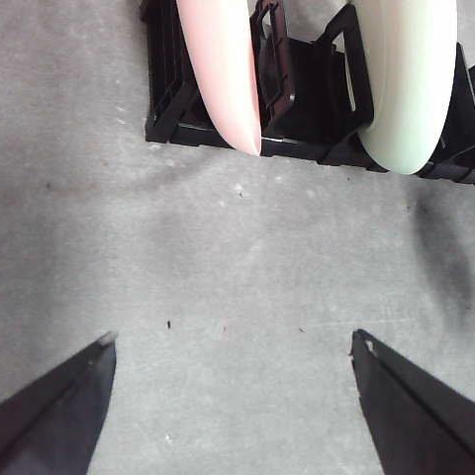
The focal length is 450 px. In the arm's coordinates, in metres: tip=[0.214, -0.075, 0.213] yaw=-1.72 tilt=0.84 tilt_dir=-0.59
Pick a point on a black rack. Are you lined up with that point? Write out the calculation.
Black rack: at (314, 86)
Going straight down, the gripper lands at: (105, 388)
Error right in the picture ≈ 0.153 m
Error up in the picture ≈ 0.264 m
Picture right, in the arm's axes = (cos(yaw), sin(yaw)) = (cos(-1.72), sin(-1.72)) = (-0.149, -0.989)
Picture up, in the arm's axes = (-sin(yaw), cos(yaw)) = (0.989, -0.149)
Move = error right × picture right + error up × picture up = 0.153 × (-0.149, -0.989) + 0.264 × (0.989, -0.149) = (0.238, -0.191) m
Goal = tip + move = (0.214, -0.075) + (0.238, -0.191) = (0.452, -0.266) m
Length of the move = √(0.238² + (-0.191)²) = 0.305 m
Lined up (within 0.02 m)? 0.305 ≥ 0.02, so no
